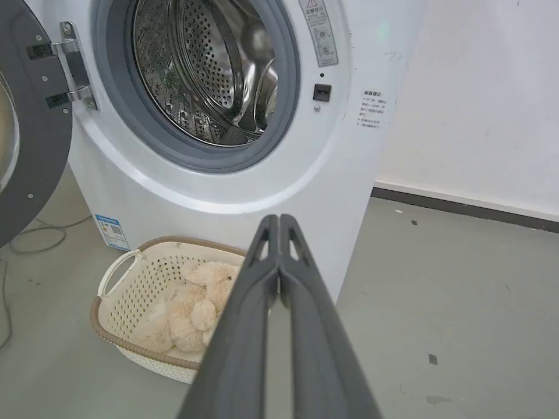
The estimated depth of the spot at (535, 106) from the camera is 73.4cm.
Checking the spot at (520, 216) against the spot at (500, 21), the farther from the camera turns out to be the spot at (520, 216).
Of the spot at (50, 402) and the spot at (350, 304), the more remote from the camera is the spot at (350, 304).
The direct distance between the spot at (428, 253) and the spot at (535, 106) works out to 47.9cm.
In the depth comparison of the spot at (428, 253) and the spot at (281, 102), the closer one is the spot at (281, 102).
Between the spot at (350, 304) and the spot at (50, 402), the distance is 62.2cm.
